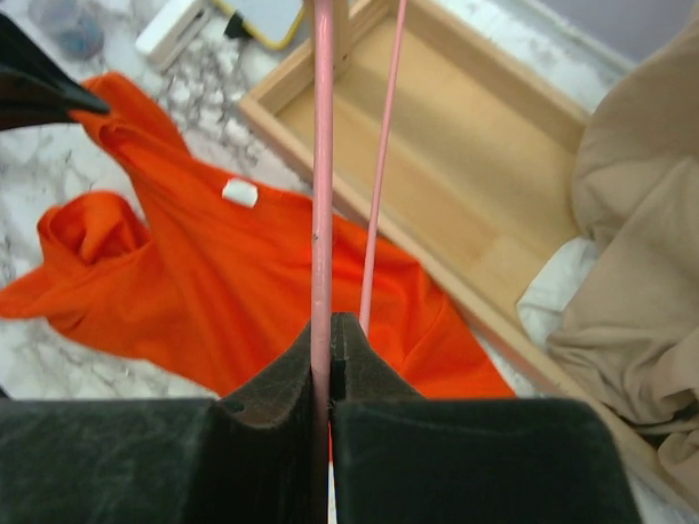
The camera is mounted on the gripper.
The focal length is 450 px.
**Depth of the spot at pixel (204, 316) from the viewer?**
15.7 in

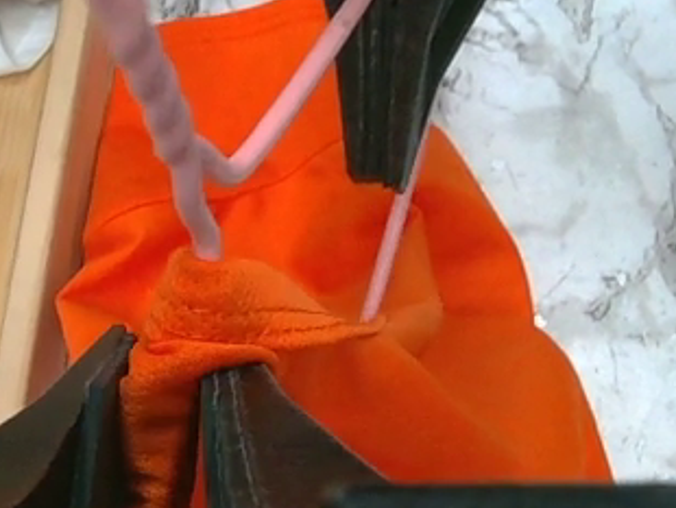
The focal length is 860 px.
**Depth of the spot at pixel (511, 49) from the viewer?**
18.3 in

